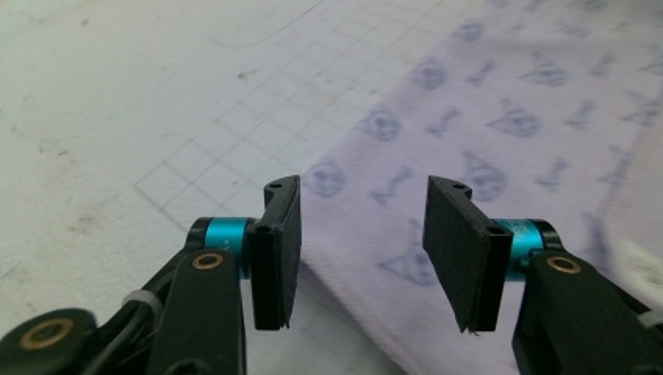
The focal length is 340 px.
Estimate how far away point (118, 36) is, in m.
0.258
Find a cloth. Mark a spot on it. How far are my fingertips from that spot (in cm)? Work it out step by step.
Where the fingertips would meet: pixel (360, 210), depth ~ 11.4 cm
Cloth: pixel (521, 113), depth ~ 20.8 cm
Ahead = object depth - fingertip depth = 20.8 - 11.4 = 9.4 cm
Right of the fingertips ~ 10.7 cm
Down from the fingertips ~ -5.3 cm
Distance = sqrt(ahead**2 + right**2 + down**2) = sqrt(9.4**2 + 10.7**2 + (-5.3)**2) = 15.2 cm
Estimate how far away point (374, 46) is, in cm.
24.7
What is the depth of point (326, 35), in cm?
25.4
